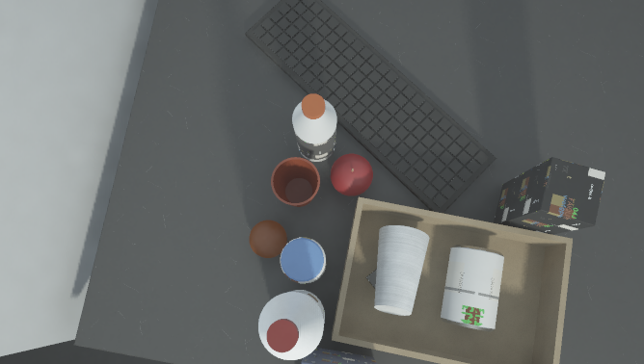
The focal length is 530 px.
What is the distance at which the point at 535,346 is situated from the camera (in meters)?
0.775

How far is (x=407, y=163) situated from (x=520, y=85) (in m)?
0.229

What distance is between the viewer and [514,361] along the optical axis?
77.8cm

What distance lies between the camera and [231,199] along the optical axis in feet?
2.724

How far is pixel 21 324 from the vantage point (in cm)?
72.5

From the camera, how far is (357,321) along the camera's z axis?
2.595 ft

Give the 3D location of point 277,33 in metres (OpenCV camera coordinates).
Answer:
(-0.074, -0.245, 0.863)

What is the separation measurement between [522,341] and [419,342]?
0.149 metres

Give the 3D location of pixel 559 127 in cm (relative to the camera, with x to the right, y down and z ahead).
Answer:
(37.7, -8.6, 84.4)

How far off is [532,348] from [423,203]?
0.260 meters

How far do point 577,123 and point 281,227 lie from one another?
497 mm

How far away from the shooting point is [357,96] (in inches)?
33.10

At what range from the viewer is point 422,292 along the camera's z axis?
798 mm

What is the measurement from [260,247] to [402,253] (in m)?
0.202

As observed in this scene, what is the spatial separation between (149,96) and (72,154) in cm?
15.6

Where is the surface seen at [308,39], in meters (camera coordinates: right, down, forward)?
(-0.021, -0.235, 0.863)

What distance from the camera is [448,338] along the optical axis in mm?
785

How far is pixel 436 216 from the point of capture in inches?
29.37
